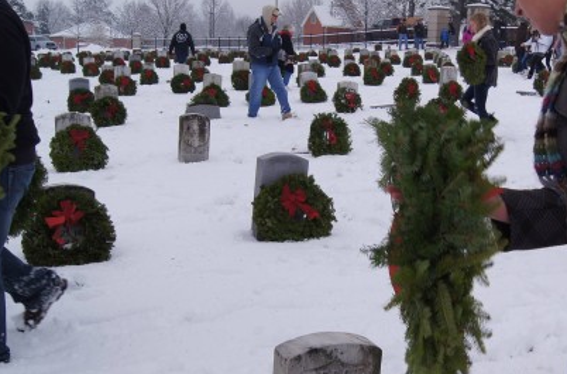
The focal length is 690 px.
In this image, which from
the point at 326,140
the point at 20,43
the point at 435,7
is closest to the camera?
the point at 20,43

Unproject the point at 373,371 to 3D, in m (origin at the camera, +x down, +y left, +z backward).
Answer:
(0.81, -0.40, -3.02)

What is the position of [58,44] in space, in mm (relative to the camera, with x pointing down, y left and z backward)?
(-12712, 19940, -63419)

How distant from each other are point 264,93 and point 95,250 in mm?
9737

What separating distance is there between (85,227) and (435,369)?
4.58 m

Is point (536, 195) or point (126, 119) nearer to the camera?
point (536, 195)

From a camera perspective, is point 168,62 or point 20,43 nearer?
point 20,43

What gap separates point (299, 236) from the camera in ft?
21.5

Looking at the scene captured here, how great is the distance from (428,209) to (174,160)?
9092mm

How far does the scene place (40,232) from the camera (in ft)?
19.3

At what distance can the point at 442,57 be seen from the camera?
2199 cm

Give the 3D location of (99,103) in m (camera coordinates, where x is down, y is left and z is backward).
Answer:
(-1.64, 3.59, -13.91)

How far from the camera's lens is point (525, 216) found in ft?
6.83

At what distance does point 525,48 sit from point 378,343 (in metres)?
19.4

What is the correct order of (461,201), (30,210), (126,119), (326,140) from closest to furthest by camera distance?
1. (461,201)
2. (30,210)
3. (326,140)
4. (126,119)

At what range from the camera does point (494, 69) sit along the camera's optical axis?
1148 centimetres

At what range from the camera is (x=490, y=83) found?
11.5m

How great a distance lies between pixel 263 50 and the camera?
12.6 meters

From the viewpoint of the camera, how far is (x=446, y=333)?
1.79m

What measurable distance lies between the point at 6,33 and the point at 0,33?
3 centimetres

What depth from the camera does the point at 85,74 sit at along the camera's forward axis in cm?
2291

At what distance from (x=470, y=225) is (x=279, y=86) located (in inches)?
464

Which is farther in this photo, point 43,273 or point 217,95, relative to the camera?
point 217,95
